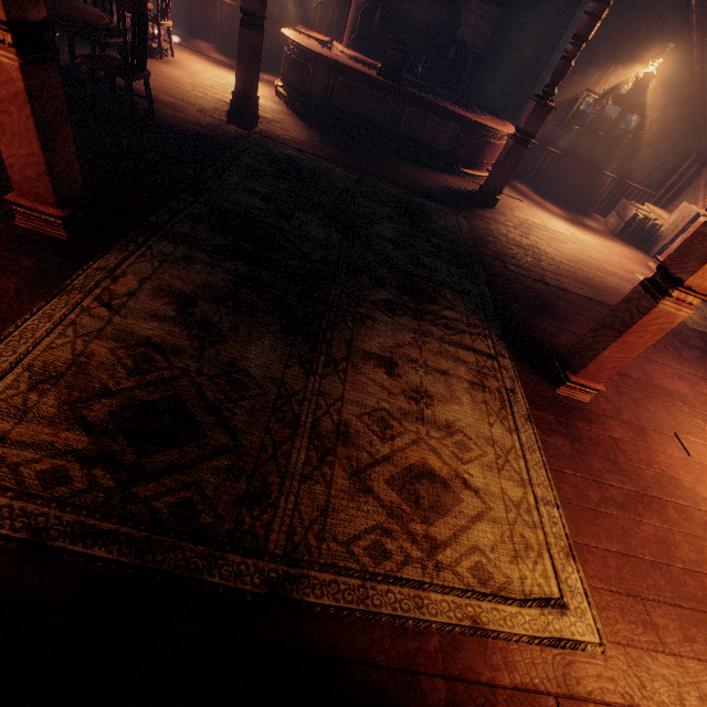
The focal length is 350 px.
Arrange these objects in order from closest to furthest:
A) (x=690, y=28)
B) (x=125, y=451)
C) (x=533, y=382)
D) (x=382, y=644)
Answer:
(x=382, y=644) < (x=125, y=451) < (x=533, y=382) < (x=690, y=28)

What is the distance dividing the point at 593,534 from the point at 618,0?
9.31 metres

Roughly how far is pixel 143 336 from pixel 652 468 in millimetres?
3975

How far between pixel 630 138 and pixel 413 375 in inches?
359

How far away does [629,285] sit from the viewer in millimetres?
5938

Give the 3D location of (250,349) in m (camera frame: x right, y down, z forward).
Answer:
(-0.70, -0.03, 2.39)

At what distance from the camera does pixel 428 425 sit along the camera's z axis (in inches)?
95.8

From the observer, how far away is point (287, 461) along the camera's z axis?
195 centimetres

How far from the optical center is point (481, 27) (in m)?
7.52

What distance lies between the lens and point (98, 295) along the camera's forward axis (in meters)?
2.29

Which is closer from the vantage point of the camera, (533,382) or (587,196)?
(533,382)

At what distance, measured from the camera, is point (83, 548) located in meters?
1.43

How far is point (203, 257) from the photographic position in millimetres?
2883

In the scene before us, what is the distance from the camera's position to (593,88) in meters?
7.36

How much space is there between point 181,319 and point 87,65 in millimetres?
3516

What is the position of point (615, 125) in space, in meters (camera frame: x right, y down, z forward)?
(5.73, -4.98, 7.72)

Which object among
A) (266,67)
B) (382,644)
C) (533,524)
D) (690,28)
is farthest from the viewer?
(266,67)

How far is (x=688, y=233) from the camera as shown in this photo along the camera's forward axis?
263 inches

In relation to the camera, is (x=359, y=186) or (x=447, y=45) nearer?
(x=359, y=186)

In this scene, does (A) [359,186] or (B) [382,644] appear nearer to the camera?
(B) [382,644]

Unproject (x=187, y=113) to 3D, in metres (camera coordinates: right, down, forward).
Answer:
(-2.34, -3.38, 4.98)

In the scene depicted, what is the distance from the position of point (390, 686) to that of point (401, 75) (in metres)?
8.14

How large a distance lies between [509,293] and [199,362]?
11.9 feet
